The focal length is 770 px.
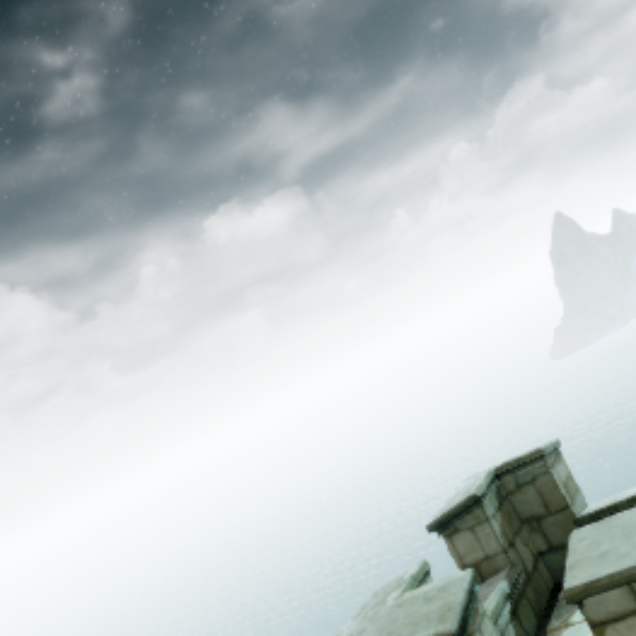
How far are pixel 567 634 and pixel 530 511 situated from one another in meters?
1.35

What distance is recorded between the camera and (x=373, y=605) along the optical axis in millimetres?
6358

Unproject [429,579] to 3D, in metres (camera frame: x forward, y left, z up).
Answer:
(6.53, -0.96, -2.11)

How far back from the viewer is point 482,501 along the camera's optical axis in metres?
7.94

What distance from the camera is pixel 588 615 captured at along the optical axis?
4.75 metres

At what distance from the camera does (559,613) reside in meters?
7.77

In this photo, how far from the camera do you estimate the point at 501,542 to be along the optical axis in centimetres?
790

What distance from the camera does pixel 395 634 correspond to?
18.3ft

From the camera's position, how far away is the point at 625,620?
464cm

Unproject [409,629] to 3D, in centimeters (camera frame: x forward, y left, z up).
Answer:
(551, -67, -211)

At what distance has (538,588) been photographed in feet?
26.3

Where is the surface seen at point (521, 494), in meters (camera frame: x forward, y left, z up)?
(8.35, -2.23, -1.86)

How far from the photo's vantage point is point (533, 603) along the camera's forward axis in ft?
25.6
